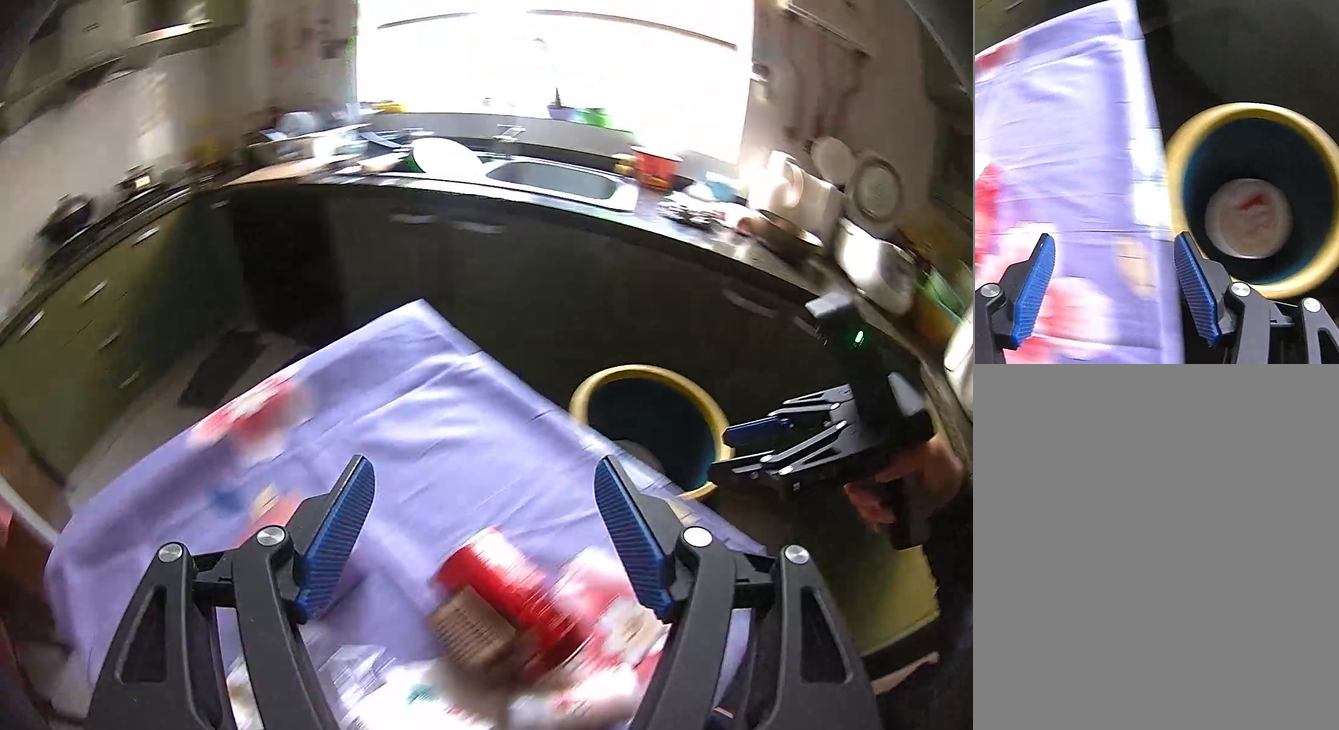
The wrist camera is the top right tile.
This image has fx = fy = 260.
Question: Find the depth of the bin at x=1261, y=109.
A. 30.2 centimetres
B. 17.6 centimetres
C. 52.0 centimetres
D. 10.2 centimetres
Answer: A

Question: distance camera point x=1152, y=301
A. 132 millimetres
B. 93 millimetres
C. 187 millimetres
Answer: C

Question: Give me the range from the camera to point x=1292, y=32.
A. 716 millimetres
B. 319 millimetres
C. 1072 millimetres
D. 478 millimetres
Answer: D

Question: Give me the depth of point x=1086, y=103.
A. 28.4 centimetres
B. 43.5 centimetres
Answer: A

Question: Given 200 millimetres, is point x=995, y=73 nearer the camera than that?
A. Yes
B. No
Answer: B

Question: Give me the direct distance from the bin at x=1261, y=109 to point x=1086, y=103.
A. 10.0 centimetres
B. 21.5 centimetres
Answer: B

